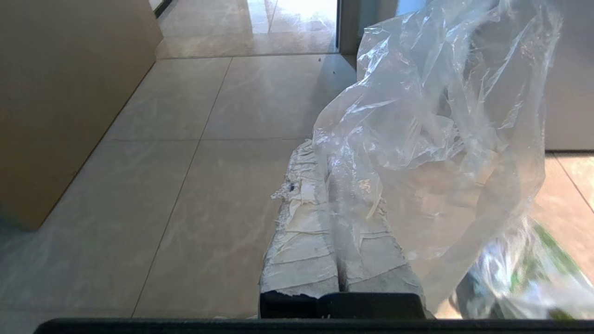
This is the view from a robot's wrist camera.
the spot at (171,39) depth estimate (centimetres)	168.6
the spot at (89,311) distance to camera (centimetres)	71.7
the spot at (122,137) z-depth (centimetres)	115.2
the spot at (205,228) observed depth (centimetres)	86.2
